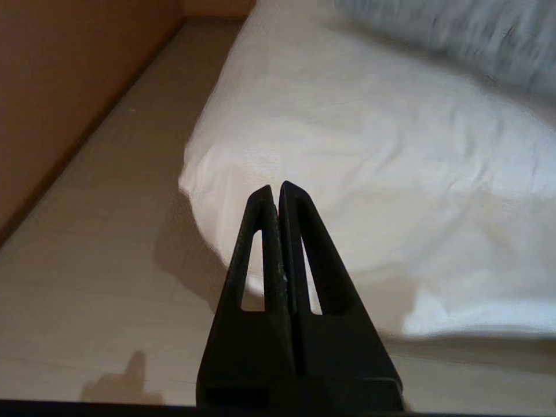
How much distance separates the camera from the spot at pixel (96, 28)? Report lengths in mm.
1429 mm
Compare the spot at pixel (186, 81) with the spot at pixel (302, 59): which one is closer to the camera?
the spot at pixel (302, 59)
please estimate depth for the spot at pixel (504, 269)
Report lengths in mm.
534 mm
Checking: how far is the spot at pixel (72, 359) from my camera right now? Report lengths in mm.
805 mm
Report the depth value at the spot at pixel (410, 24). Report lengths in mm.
584 mm
